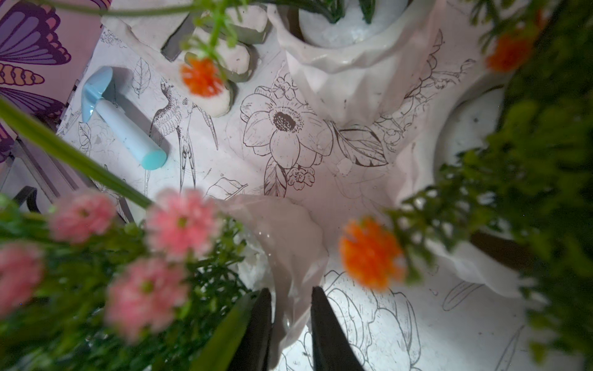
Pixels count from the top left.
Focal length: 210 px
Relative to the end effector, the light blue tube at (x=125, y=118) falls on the left.
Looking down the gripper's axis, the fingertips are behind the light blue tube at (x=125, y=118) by 17.5 cm.
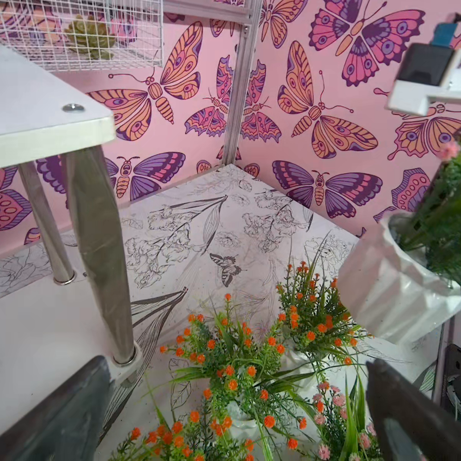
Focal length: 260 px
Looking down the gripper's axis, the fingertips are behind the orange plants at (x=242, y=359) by 10.9 cm.
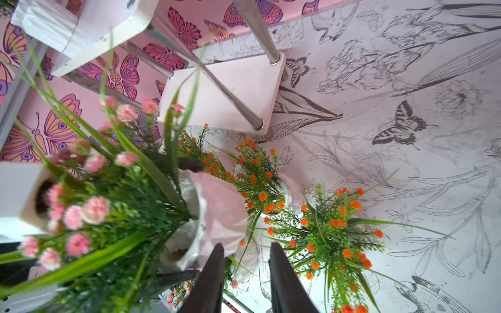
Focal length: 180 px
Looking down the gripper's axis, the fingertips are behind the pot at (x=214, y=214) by 5.3 cm.
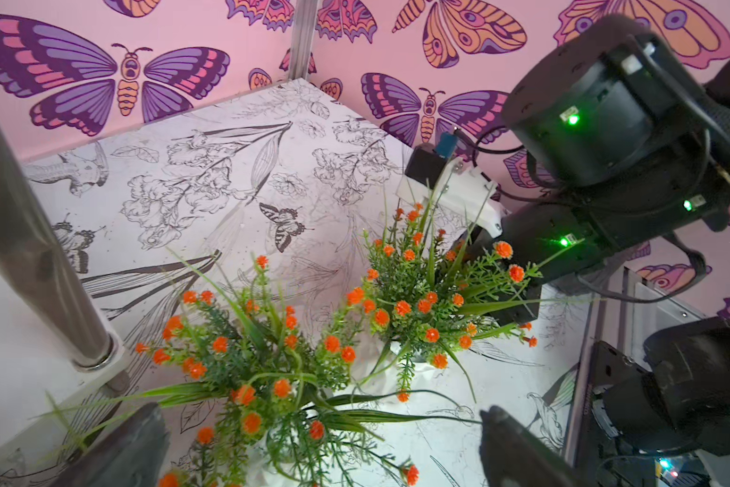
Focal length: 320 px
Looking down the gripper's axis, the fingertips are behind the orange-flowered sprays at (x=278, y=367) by 6.8 cm.
